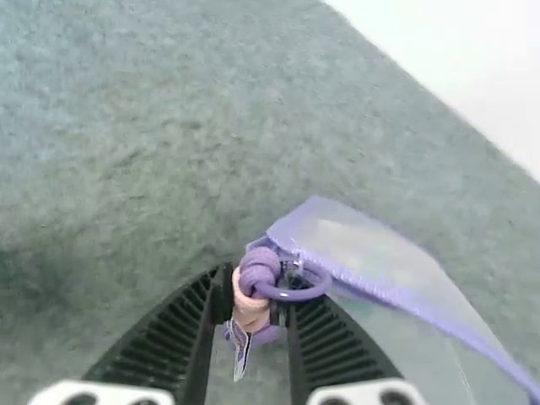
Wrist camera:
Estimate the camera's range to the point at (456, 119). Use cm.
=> It's 47.4 cm away.
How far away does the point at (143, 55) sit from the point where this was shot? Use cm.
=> The point at (143, 55) sits about 38.1 cm away.
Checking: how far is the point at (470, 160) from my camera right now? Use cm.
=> Estimated at 43.7 cm.
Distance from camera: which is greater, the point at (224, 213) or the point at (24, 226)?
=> The point at (224, 213), it's more distant.
